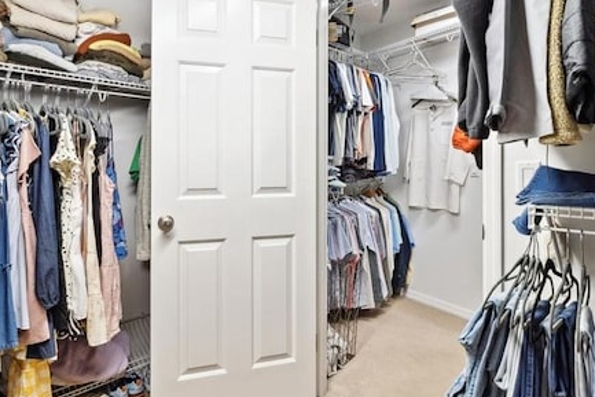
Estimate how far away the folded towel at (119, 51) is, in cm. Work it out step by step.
Edge pixels: (88, 46), (143, 62)
Real span ≈ 27.9 cm
Span in the image = sqrt((143 - 88)^2 + (62 - 46)^2) = 57 px
Focal length ≈ 410 px
Depth = focal length * real span / span in the image = 410 * 27.9 / 57 = 200.7 cm
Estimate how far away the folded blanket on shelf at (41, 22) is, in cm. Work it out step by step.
Edge pixels: (8, 13), (76, 35)
Real span ≈ 31.4 cm
Span in the image = sqrt((76 - 8)^2 + (35 - 13)^2) = 71 px
Depth = focal length * real span / span in the image = 410 * 31.4 / 71 = 181.3 cm
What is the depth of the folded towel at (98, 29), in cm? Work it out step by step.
Edge pixels: (77, 36), (120, 30)
Real span ≈ 21.5 cm
Span in the image = sqrt((120 - 77)^2 + (36 - 30)^2) = 43 px
Depth = focal length * real span / span in the image = 410 * 21.5 / 43 = 205.0 cm
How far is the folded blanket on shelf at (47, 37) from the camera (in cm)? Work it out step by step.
Edge pixels: (8, 26), (75, 50)
Real span ≈ 31.8 cm
Span in the image = sqrt((75 - 8)^2 + (50 - 26)^2) = 71 px
Depth = focal length * real span / span in the image = 410 * 31.8 / 71 = 183.6 cm
